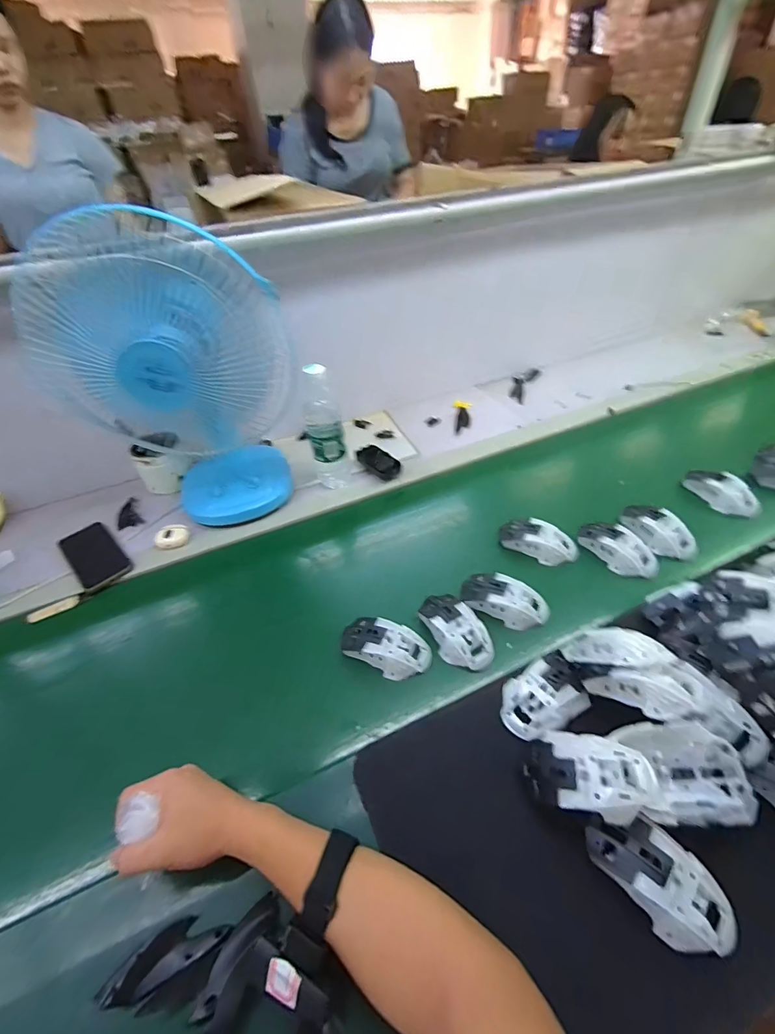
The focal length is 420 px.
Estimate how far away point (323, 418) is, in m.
0.718
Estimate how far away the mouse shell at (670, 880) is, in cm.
36.2
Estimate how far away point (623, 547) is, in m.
0.608
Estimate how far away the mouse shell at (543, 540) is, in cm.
65.7
